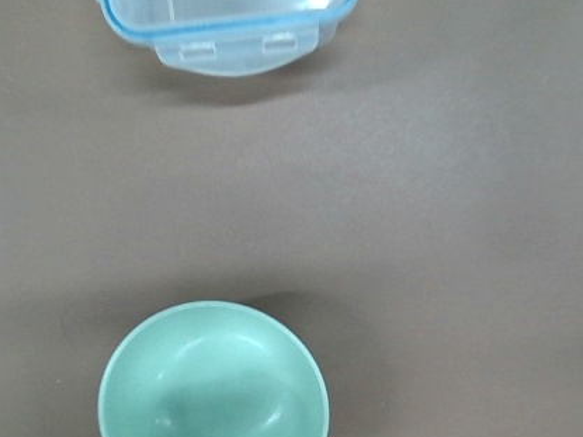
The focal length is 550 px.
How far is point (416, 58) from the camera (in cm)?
33.0
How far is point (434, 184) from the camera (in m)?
0.342
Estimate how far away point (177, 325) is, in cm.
33.5
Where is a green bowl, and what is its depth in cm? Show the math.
Position in the image: (215, 401)
Edges: (99, 411), (328, 411)
Apparent span = 328 − 99 = 229 px
Physical span ≈ 13.6 cm
Depth = focal length × physical span / apparent span = 550 × 13.6 / 229 = 32.7 cm
